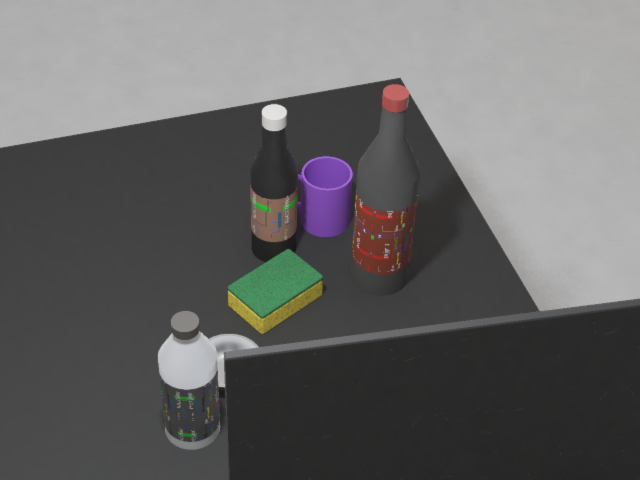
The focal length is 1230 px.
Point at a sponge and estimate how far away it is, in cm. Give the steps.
Pixel: (275, 290)
Edge pixels: (239, 314), (310, 267)
Apparent size = √((310 - 239)² + (314 - 267)²) = 85 px
Actual size ≈ 10.9 cm
Depth = focal length × actual size / apparent size = 1230 × 10.9 / 85 = 157.7 cm
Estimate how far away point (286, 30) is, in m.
3.20
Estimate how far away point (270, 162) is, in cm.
151.4
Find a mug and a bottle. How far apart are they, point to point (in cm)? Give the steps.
Mug: at (322, 203), depth ≈ 161.8 cm
Bottle: at (386, 202), depth ≈ 147.2 cm
Gap in the image plane ≈ 7.7 cm
Depth gap = 161.8 - 147.2 = 14.6 cm
Total distance = √(gap in the image plane² + depth gap²) = √(7.7² + 14.6²) = 16.5 cm
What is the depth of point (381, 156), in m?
1.45
